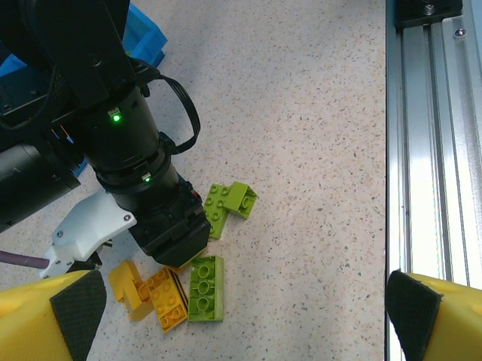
Would nudging the aluminium rail seen at (428, 150) rightward in the camera's view give it more room from the green lego seen at (205, 288)?
Yes
If the camera were pointing due north, would the aluminium rail seen at (428, 150) be east or west of the green lego seen at (205, 288)?
East
